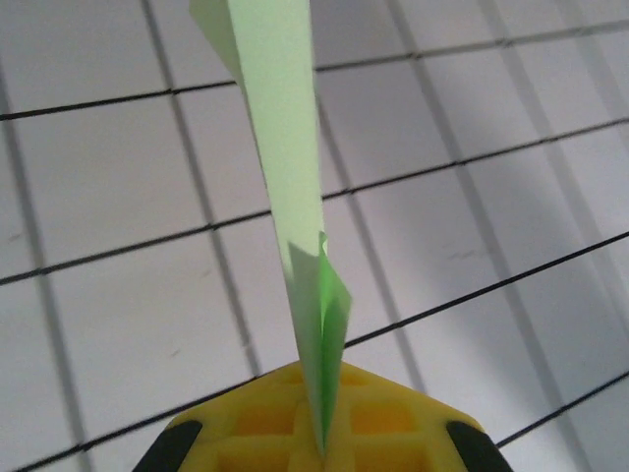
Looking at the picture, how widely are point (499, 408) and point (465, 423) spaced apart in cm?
25.2

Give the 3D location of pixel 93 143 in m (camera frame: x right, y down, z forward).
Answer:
(-0.140, -0.061, 0.247)

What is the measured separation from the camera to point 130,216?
9.52 inches

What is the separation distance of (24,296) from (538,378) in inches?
13.60

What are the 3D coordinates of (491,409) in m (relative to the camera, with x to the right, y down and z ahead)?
(0.126, 0.121, 0.271)

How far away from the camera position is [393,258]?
0.916 feet

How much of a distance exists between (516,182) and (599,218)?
0.086 m

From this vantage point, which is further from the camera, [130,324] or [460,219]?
[460,219]

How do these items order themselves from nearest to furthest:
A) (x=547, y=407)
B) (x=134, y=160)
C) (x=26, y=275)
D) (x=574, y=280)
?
(x=26, y=275), (x=134, y=160), (x=547, y=407), (x=574, y=280)

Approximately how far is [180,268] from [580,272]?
1.026 feet

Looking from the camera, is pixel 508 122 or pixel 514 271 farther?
pixel 508 122

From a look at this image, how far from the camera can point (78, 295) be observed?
0.738ft

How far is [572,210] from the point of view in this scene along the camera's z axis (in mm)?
331

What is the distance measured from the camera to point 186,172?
0.842 feet

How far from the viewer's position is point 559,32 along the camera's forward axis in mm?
378

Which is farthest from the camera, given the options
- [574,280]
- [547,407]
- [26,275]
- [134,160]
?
[574,280]

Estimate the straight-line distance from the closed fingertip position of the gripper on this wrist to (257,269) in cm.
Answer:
16.5

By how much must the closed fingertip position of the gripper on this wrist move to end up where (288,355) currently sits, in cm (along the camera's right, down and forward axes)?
(-1.7, 4.0, 15.3)

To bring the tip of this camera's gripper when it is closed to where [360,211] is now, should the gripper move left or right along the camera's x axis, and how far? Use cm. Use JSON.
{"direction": "right", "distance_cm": 3.3}

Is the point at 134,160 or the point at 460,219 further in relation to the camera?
the point at 460,219

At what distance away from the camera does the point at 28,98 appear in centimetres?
24.3

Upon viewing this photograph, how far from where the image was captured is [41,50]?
252 millimetres

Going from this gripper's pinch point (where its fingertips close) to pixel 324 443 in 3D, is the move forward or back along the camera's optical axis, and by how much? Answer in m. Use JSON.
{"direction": "back", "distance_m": 0.036}

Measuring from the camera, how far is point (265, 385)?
77 millimetres

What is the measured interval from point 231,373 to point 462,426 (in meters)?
0.195

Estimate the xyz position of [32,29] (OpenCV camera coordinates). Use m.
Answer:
(-0.184, -0.137, 0.253)

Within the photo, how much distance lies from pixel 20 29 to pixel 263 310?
9.52 inches
